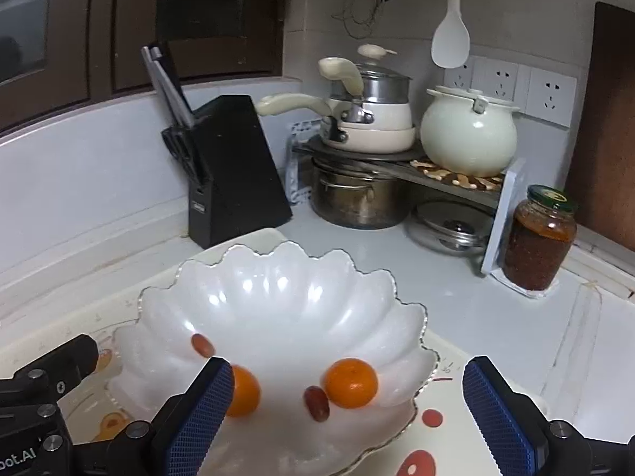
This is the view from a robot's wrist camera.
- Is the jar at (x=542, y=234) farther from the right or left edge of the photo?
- left
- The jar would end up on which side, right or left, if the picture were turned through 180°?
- left
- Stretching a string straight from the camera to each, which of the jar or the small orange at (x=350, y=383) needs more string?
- the jar
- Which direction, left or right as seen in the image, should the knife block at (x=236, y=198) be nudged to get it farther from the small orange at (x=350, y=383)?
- left
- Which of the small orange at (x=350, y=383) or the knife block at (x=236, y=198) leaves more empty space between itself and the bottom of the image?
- the knife block
